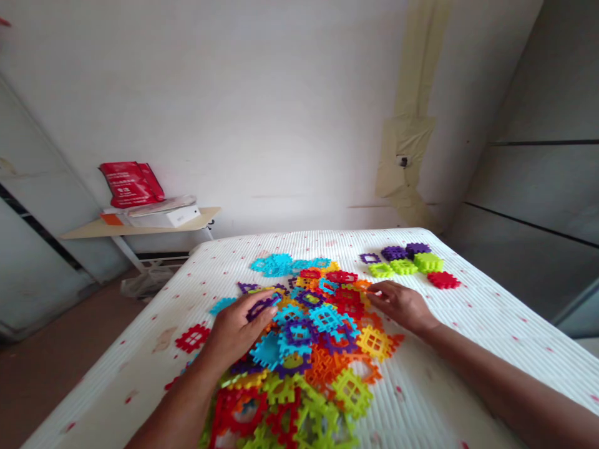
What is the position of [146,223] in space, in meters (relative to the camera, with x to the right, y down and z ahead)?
(-0.881, -0.006, 1.164)

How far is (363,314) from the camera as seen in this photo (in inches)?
15.38

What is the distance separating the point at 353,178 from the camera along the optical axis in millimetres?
1252

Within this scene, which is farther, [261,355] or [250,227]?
[250,227]

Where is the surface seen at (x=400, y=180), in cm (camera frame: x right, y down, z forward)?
(64.2, -37.3, 121.9)

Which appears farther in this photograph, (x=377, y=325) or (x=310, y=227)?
(x=310, y=227)

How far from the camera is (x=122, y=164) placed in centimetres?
114.7

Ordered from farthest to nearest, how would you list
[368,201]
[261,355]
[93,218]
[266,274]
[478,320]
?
[93,218] → [368,201] → [266,274] → [478,320] → [261,355]

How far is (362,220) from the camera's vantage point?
55.22 inches

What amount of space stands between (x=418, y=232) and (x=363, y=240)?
0.670 feet

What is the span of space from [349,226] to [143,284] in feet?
4.797

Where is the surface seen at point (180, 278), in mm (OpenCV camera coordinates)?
(-333, 202, 565)

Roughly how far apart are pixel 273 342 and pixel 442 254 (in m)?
0.542

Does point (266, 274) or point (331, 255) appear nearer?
point (266, 274)

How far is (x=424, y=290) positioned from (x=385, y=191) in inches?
39.37

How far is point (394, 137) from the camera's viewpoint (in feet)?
3.545

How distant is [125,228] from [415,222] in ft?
6.254

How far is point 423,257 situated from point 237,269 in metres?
0.508

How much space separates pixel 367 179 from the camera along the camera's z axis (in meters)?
1.243

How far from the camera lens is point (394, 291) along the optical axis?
338mm

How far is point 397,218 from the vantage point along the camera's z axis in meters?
1.414

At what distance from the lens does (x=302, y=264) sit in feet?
1.863

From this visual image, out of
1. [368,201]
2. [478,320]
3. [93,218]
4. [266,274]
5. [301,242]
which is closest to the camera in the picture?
[478,320]
